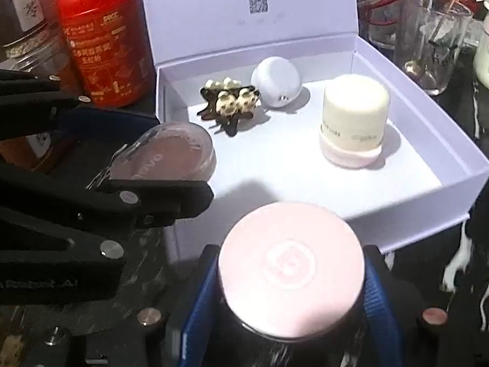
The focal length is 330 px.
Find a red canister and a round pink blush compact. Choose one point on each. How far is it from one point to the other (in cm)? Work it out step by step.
Red canister: pixel (99, 7), depth ≈ 26.5 cm
Round pink blush compact: pixel (291, 263), depth ≈ 10.6 cm
Gap across the image ≈ 26.9 cm
Depth gap = 26.5 − 10.6 = 15.9 cm
Distance = √(gap across the image² + depth gap²) = √(26.9² + 15.9²) = 31.2 cm
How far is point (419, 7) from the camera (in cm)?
29.7
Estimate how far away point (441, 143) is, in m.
0.257
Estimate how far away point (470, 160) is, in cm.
22.8
